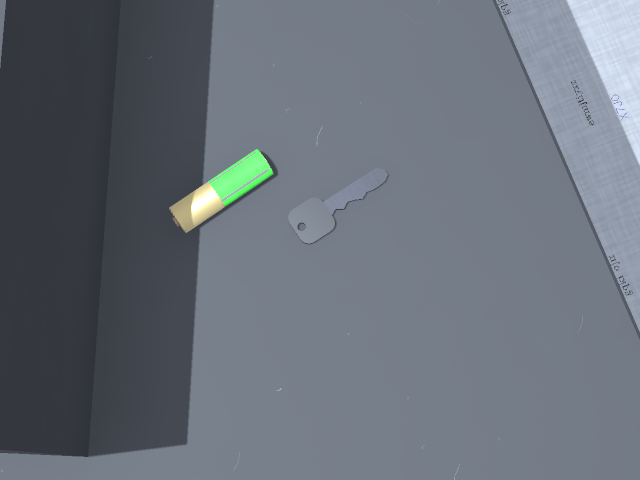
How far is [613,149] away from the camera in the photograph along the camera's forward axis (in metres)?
1.59

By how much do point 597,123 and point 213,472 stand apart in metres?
1.04

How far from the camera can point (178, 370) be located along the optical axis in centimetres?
66.3

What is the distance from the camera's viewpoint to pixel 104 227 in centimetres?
67.4

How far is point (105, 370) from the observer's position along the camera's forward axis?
66.3cm

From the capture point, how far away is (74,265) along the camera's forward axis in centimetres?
60.3

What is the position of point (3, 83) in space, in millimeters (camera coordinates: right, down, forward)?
(-103, -51, 465)

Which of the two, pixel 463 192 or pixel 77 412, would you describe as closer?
pixel 77 412

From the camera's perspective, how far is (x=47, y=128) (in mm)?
536

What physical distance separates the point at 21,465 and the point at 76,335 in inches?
3.24

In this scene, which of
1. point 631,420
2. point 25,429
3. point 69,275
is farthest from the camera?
point 631,420

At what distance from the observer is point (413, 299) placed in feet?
2.19

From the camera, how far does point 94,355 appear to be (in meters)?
0.66

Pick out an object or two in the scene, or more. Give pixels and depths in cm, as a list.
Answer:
- battery (221, 191): 66.2 cm

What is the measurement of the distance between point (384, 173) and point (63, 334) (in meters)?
0.18

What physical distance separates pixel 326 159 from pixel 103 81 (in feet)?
0.36

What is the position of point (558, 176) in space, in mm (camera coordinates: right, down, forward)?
(113, -30, 677)

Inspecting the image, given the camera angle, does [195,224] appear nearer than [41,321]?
No
